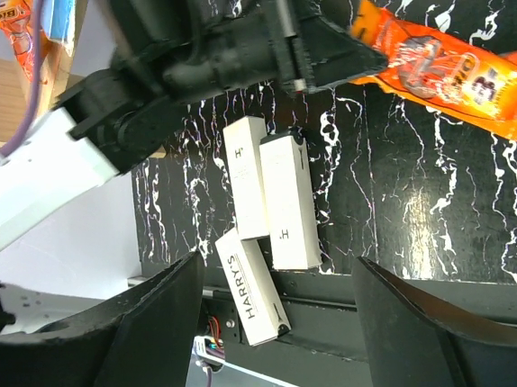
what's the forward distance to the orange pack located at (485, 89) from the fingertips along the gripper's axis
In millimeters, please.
180 mm
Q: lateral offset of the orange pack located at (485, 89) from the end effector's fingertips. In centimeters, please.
right 17.0 cm
